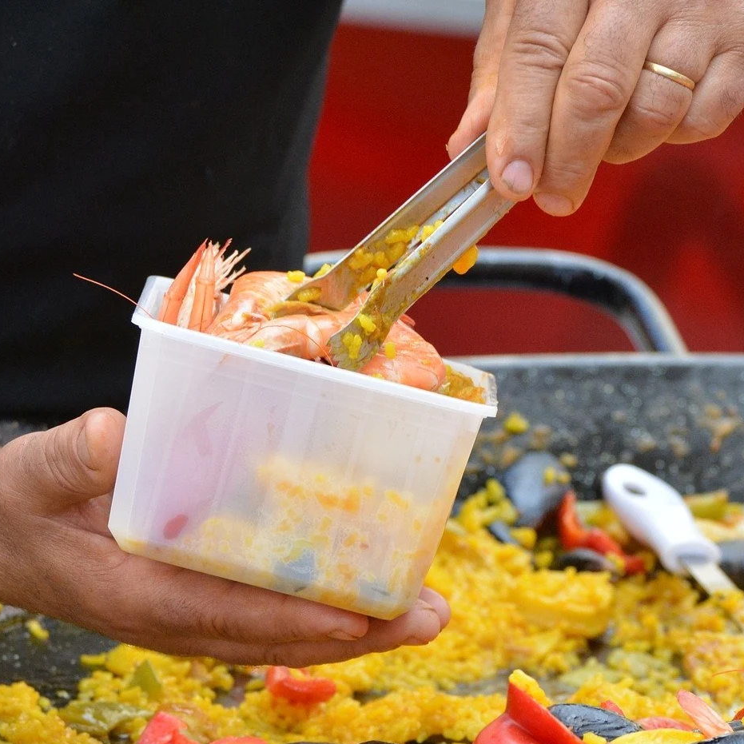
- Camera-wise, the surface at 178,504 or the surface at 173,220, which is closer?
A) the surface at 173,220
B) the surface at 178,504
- B
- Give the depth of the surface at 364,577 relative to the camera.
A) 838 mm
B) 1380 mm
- A
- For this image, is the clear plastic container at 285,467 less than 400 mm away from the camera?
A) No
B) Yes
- A
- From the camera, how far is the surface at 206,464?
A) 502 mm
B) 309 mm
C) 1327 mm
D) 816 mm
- D
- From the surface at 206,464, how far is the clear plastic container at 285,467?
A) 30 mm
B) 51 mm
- A
